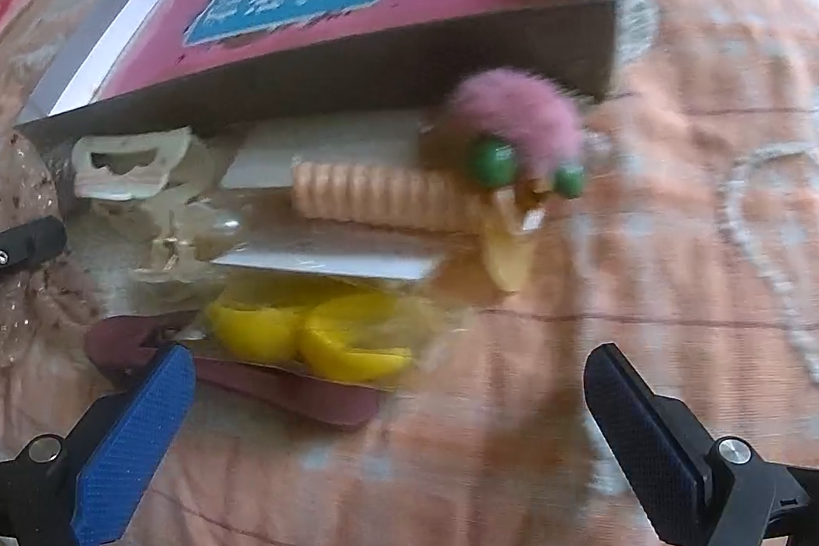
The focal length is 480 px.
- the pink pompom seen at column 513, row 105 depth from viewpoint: 123 mm
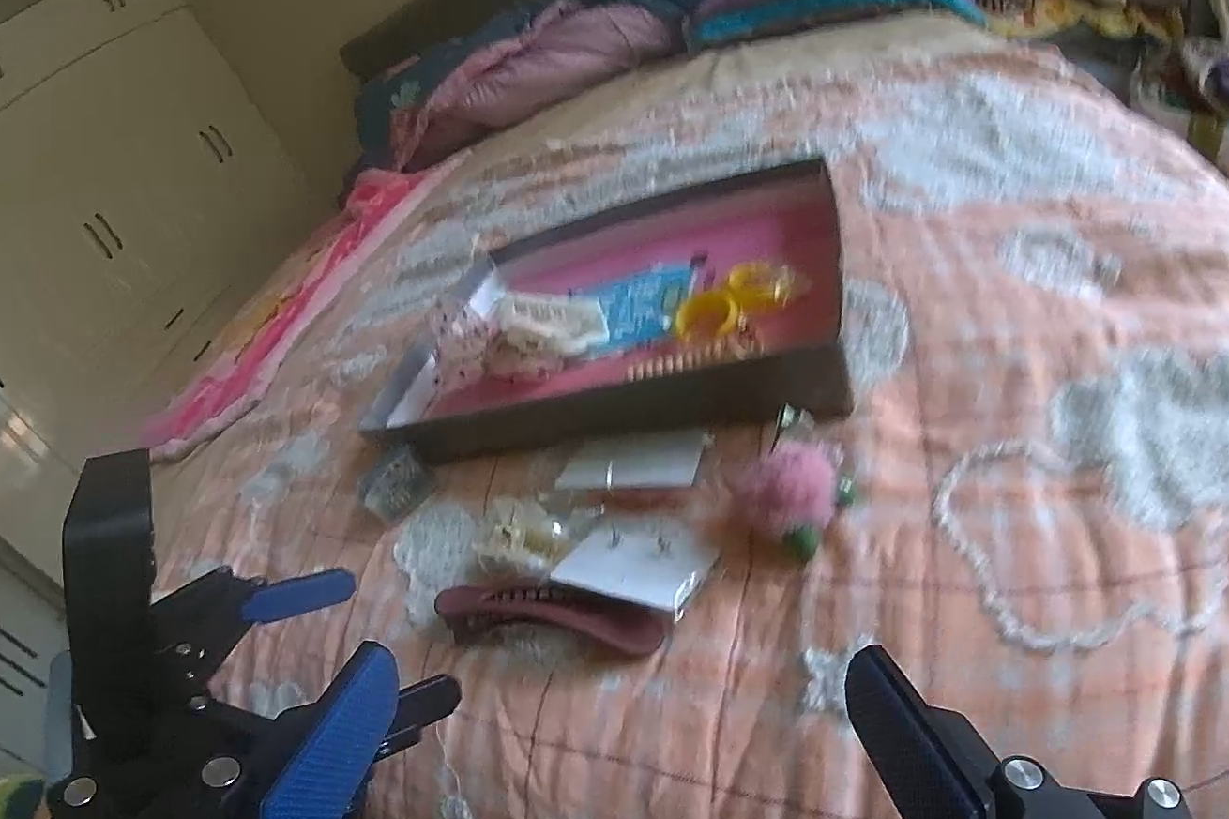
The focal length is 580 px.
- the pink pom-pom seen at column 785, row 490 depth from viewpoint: 202 mm
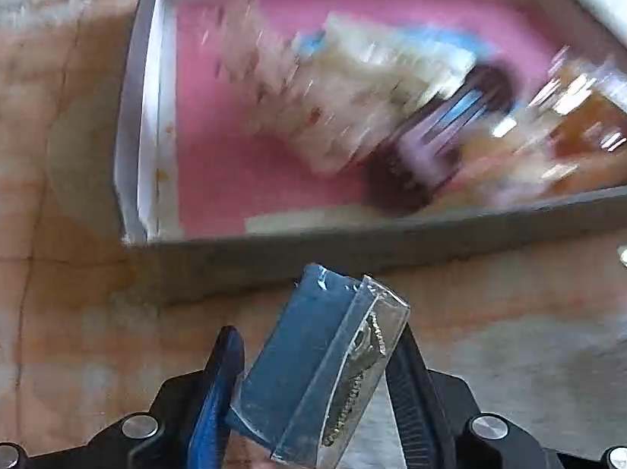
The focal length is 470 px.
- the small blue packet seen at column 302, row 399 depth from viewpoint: 88 mm
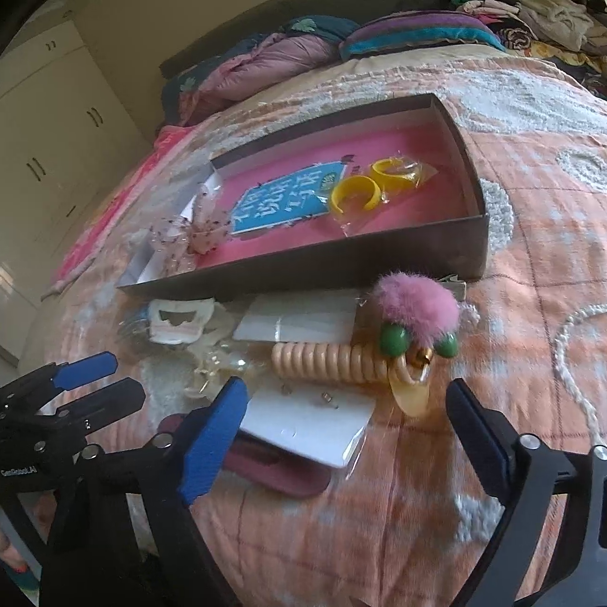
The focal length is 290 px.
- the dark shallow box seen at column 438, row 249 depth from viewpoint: 129 mm
